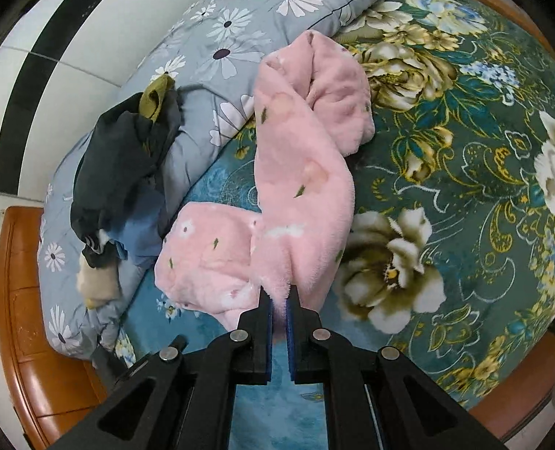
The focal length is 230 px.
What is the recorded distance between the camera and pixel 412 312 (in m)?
0.208

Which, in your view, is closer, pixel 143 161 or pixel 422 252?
pixel 422 252

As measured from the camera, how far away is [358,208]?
0.840 feet

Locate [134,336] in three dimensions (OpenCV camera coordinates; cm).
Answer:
(-42.7, 32.9, 50.9)

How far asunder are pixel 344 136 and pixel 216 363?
0.789ft

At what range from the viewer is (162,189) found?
0.395 m

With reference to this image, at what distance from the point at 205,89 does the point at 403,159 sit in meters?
0.373

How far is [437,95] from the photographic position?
21.1 centimetres

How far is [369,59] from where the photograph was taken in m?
0.262

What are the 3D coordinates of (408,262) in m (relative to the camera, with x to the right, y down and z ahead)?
(0.147, 0.041, 0.220)

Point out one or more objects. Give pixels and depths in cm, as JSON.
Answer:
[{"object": "teal floral blanket", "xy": [440, 137], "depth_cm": 21.0}]

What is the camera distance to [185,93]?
1.326 feet

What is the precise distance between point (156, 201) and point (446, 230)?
0.459 meters

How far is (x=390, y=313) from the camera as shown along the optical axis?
8.71 inches

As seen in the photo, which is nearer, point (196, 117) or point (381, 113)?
point (381, 113)

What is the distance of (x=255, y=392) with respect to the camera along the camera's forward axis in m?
0.291

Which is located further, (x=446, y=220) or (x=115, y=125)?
(x=115, y=125)

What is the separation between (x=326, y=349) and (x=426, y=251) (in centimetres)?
20.7
